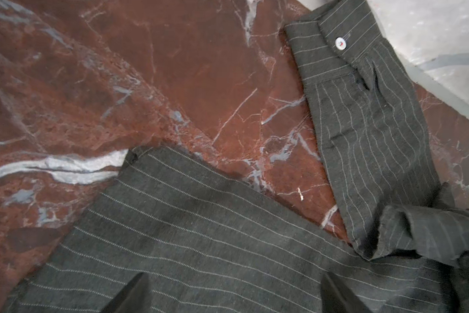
If the photo were rotated a quarter turn clockwise, would the white button near (x=339, y=41) end up nearer the bottom or top? Answer: Bottom.
Measuring the gap starting at the white button near (x=339, y=41) and ending at the gripper, which direction would the ruler point, from the camera's view, right or left? Answer: Left.
